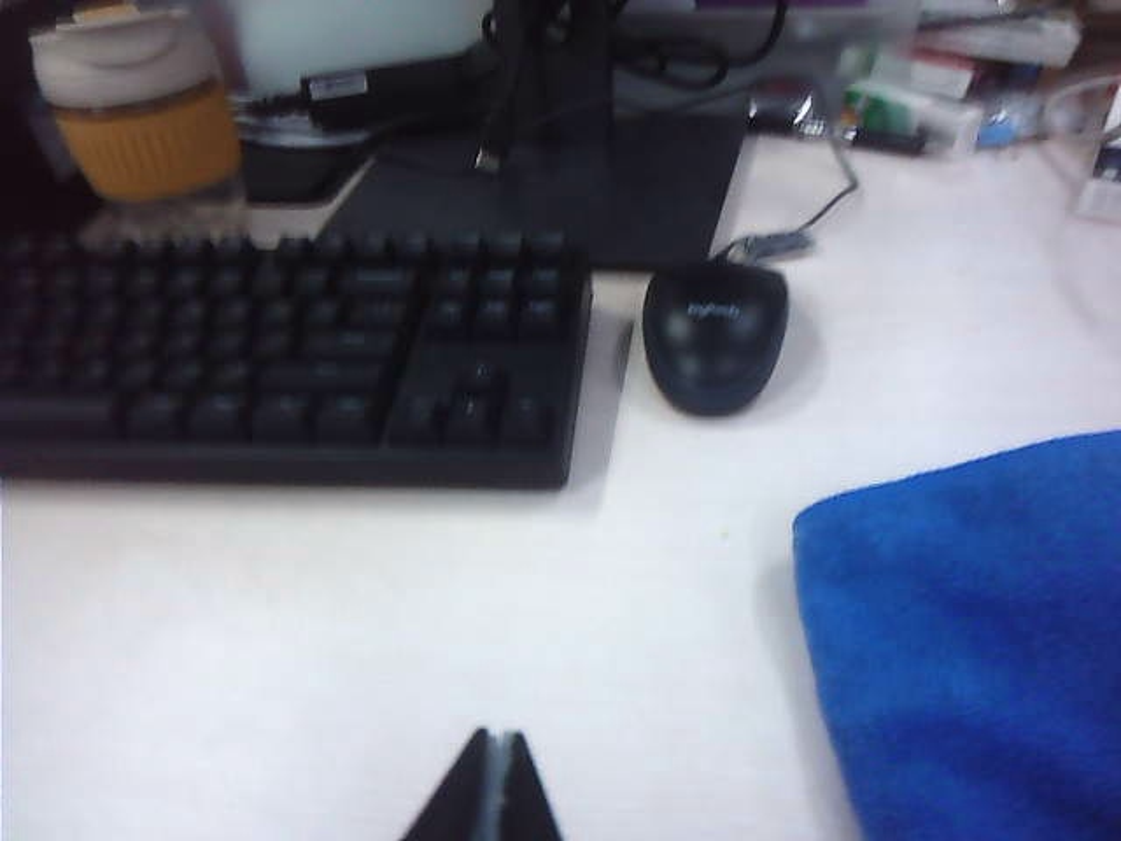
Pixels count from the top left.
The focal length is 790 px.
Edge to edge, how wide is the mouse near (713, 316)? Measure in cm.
about 5.7cm
